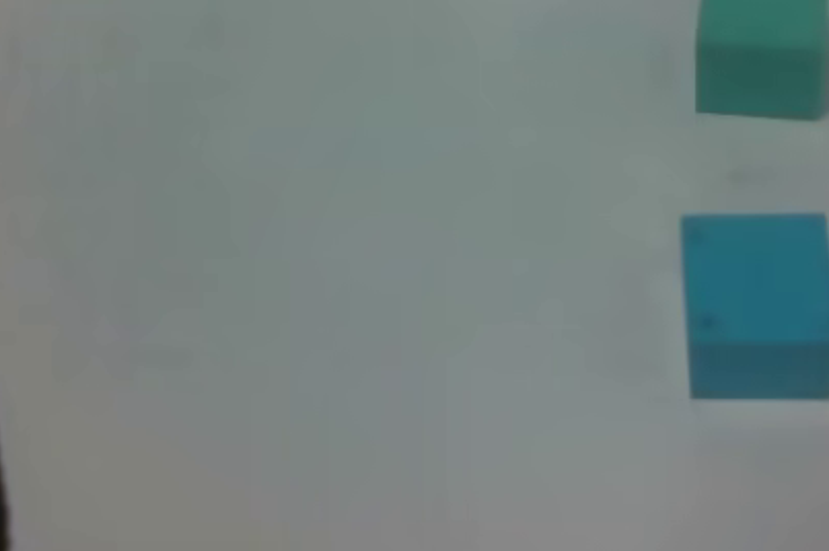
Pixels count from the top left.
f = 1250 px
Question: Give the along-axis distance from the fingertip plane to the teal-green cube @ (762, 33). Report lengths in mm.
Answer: Approx. 258 mm

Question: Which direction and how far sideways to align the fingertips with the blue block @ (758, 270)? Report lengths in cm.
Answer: Right by 10.4 cm

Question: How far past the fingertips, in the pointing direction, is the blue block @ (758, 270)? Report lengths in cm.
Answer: Approx. 19.4 cm

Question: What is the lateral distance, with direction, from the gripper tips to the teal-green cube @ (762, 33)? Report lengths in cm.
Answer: Right by 12.0 cm

